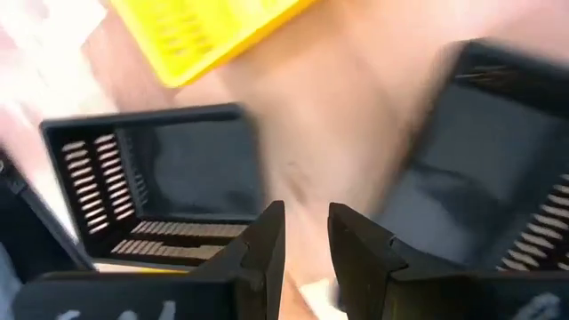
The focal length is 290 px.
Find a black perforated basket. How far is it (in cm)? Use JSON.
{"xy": [156, 169], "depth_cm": 24.9}
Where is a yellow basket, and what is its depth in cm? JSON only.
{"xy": [192, 34], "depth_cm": 19.3}
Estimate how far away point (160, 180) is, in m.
0.25
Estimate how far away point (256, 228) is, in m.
0.08
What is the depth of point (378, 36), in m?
0.18
